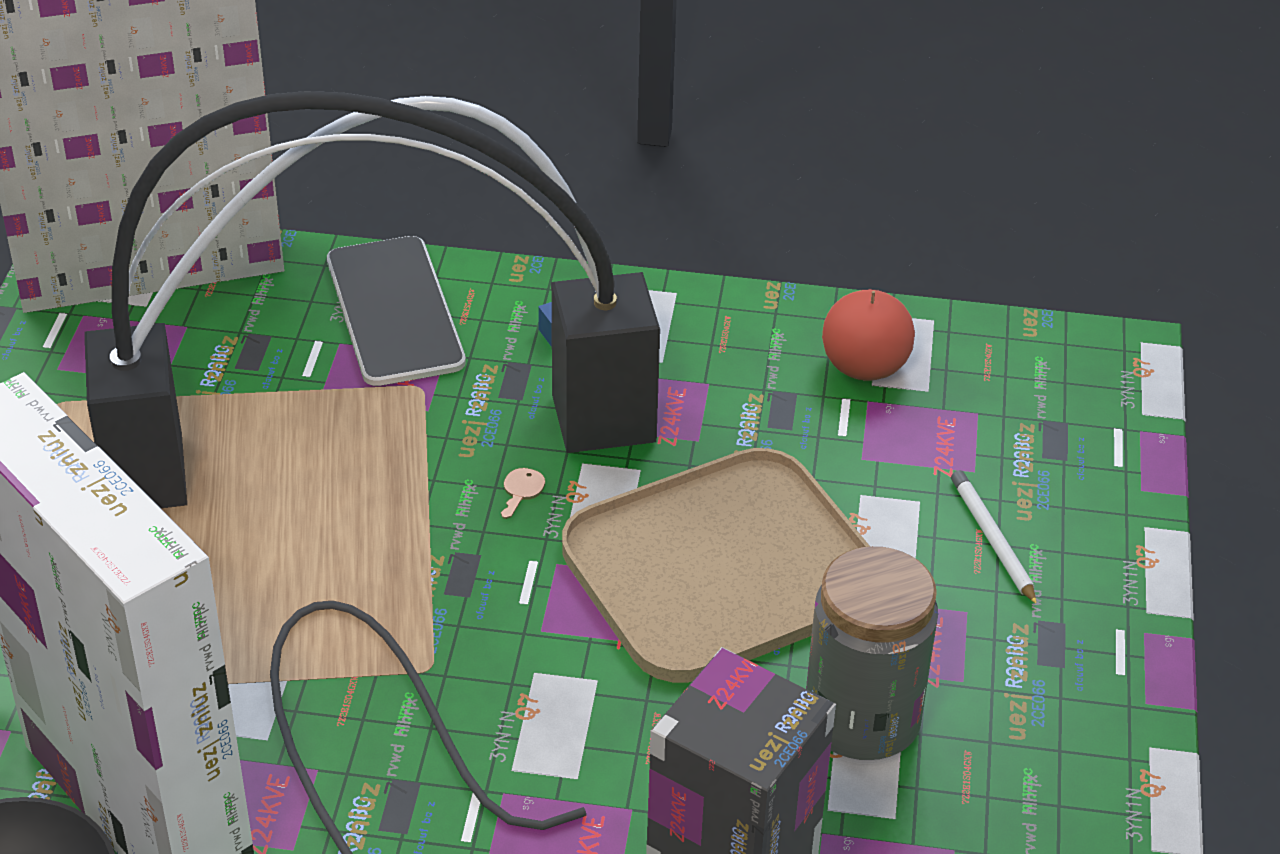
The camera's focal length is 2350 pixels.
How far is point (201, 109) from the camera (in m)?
1.687
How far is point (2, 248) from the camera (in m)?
3.002
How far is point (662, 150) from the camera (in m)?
3.182
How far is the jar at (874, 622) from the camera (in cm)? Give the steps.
Physical size ≈ 13.8 cm
Edges: (853, 758), (886, 547)
Size in pixels = √((886 − 853)² + (758 − 547)²) = 214 px
Distance from the camera = focal length × physical size ÷ size in pixels = 2350 × 13.8 ÷ 214 = 151.5 cm
